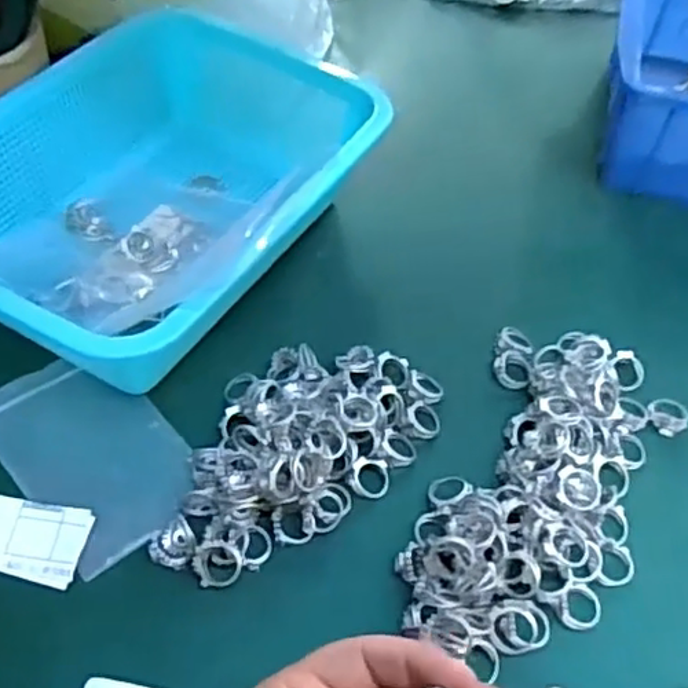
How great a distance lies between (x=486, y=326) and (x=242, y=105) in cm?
22.6

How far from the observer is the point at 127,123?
21.20 inches

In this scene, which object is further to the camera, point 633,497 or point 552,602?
point 633,497

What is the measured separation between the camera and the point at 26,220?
489 millimetres

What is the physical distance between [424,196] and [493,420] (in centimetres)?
18.7

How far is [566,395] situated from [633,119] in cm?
22.0

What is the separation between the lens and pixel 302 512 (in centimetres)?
39.0

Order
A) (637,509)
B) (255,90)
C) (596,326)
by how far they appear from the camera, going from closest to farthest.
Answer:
1. (637,509)
2. (596,326)
3. (255,90)

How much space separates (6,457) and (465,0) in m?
0.565

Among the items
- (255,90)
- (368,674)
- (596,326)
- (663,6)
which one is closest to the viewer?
(368,674)

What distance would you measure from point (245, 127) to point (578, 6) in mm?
369

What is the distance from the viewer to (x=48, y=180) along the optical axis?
50.2 centimetres

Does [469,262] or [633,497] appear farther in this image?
[469,262]

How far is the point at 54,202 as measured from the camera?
0.504m

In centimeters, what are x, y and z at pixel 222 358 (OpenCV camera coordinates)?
(-7.0, 0.9, 46.3)

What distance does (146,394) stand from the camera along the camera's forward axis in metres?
0.436

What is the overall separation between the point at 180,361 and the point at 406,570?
17.4 cm

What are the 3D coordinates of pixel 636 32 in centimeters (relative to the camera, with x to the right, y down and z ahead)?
(19.4, -20.7, 55.5)

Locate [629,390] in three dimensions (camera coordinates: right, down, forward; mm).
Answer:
(164, 27, 466)

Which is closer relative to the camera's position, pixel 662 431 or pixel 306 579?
pixel 306 579

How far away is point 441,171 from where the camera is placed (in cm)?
58.1

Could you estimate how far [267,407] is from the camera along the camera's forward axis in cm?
40.0

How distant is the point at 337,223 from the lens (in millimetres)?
546
